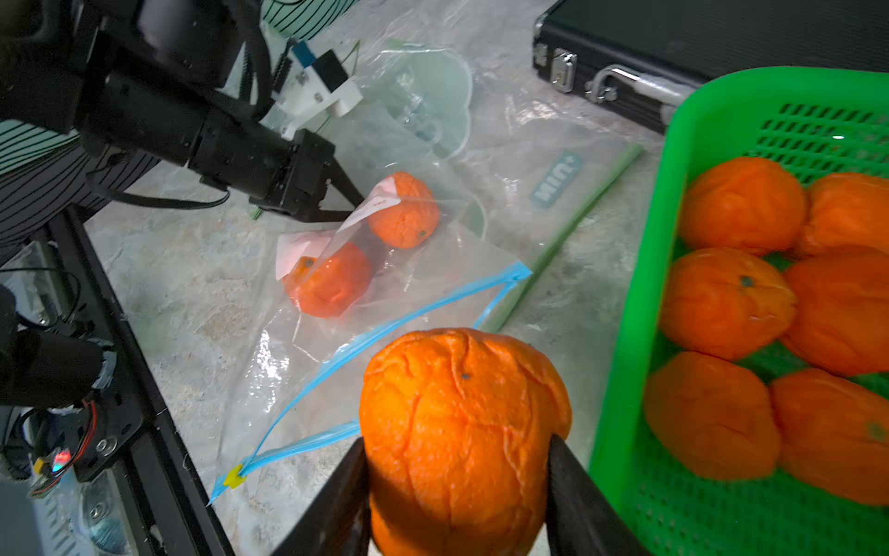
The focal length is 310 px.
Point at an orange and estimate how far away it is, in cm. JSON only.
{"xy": [461, 434], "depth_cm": 7.8}
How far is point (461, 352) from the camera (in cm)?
9.0
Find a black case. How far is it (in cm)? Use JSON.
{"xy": [674, 42], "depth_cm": 29.6}
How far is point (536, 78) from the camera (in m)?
0.394
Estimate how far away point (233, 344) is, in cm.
32.0
